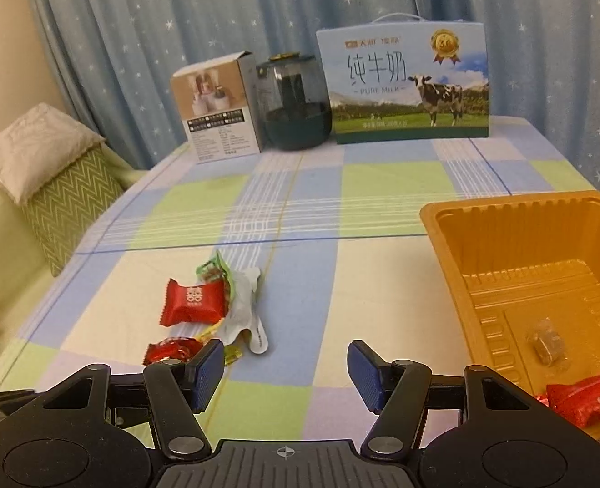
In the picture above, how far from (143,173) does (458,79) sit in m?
1.148

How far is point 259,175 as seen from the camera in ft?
1.743

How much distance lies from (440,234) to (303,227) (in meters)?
0.186

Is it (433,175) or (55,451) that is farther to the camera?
(433,175)

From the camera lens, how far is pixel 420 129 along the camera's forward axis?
532mm

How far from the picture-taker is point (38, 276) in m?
1.052

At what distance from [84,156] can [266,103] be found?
92.0 cm

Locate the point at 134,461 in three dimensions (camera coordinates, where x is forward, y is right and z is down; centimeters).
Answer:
(4.6, -2.9, 3.8)

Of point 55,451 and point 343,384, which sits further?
point 343,384

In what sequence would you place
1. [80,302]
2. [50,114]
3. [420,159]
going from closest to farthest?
[80,302] → [420,159] → [50,114]

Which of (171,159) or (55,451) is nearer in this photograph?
(55,451)

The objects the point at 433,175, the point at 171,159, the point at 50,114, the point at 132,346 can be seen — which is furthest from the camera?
the point at 50,114

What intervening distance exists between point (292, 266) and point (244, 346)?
102mm

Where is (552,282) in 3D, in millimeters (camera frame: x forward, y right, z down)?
(255, 239, 31)

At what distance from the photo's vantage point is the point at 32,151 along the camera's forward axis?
90.7cm

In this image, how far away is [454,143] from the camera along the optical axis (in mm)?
512

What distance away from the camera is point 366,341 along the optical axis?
10.22 inches

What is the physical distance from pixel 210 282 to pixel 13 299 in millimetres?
1215

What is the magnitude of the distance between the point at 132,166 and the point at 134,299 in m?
1.262

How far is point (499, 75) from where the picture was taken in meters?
0.582

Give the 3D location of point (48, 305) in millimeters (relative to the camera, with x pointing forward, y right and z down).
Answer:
(377, -350, 81)

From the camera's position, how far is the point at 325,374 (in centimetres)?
24.3

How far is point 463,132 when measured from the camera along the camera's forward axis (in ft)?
1.697
